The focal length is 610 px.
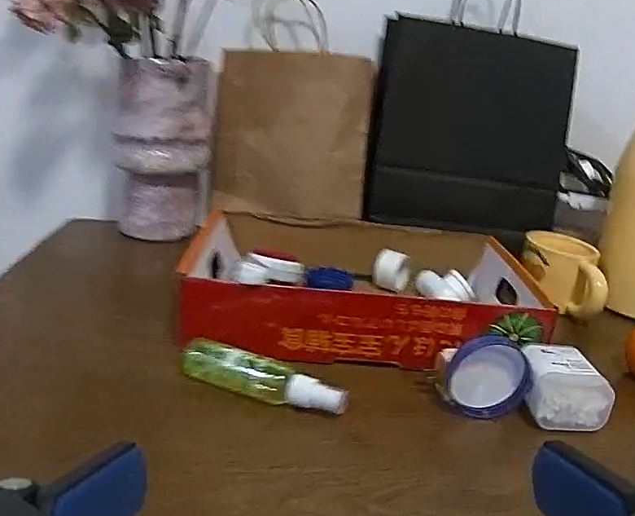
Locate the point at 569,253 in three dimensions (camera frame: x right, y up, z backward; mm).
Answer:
(324, 9, -737)

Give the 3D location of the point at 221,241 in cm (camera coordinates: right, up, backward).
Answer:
(-10.6, 1.8, -66.5)

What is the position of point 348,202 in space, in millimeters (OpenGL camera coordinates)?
(41, 75, -817)

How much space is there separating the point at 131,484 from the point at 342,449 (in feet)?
0.985

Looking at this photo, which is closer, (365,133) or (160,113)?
(160,113)

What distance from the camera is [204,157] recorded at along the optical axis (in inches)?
31.62

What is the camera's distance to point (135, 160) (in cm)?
75.4

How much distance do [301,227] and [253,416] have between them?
1.065ft

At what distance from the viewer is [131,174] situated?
0.785 meters

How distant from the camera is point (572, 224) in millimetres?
807

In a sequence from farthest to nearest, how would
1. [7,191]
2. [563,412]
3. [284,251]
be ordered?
1. [7,191]
2. [284,251]
3. [563,412]

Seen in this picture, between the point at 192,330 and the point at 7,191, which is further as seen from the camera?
the point at 7,191

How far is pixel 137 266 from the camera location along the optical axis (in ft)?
2.308

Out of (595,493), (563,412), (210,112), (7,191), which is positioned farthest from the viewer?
(7,191)

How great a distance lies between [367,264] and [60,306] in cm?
35.9

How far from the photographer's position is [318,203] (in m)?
0.817

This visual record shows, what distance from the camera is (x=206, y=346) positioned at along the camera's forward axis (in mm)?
471

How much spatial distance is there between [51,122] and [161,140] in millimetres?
247

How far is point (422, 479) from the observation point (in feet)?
1.255

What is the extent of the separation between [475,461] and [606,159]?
2.200 ft

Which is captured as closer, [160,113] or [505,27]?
[160,113]

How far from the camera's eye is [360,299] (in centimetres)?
50.1

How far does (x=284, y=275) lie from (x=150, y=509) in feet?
1.010
